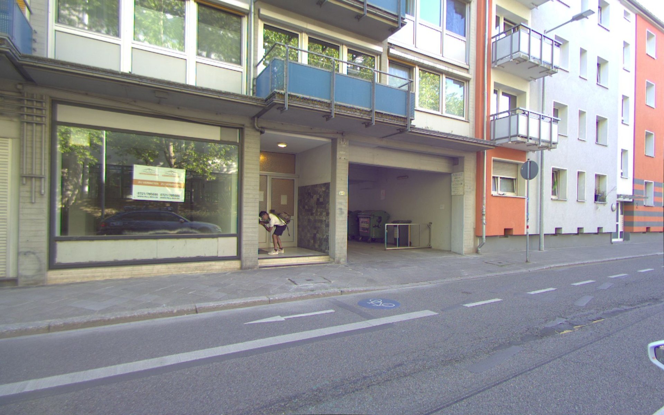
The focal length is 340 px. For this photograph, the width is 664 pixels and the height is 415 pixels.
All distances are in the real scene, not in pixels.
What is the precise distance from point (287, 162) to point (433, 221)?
6109 millimetres

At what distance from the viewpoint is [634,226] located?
19.1 m

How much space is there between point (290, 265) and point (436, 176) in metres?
7.37

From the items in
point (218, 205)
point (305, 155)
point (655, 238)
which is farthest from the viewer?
point (655, 238)

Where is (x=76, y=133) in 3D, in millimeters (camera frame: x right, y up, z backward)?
(-5217, 1480, -6877)

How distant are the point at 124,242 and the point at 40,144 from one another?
7.35 ft

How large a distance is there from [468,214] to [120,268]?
1069 centimetres

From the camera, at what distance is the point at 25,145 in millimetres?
6152

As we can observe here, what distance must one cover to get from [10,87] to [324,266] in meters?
7.03

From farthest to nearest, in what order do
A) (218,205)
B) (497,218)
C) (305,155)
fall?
(497,218) → (305,155) → (218,205)

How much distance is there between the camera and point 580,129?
1612 centimetres

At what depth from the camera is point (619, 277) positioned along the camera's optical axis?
8401 mm

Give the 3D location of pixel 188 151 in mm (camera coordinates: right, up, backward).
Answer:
(-4103, 1583, -9598)

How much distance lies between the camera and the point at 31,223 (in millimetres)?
6210

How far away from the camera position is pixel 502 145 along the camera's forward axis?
12.9 m

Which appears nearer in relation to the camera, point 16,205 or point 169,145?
point 16,205

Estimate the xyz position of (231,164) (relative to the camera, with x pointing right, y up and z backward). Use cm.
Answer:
(-264, 112, -868)

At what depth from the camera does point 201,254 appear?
7759 millimetres

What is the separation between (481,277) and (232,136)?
22.5ft

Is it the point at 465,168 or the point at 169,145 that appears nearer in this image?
the point at 169,145

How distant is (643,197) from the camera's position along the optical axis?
20.2m

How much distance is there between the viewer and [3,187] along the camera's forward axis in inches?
239
